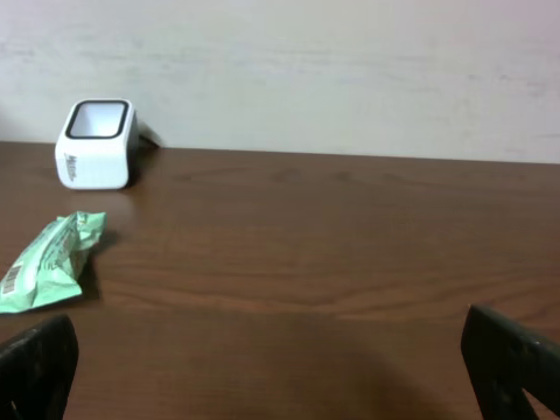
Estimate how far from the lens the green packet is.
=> About 298 mm
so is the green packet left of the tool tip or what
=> Yes
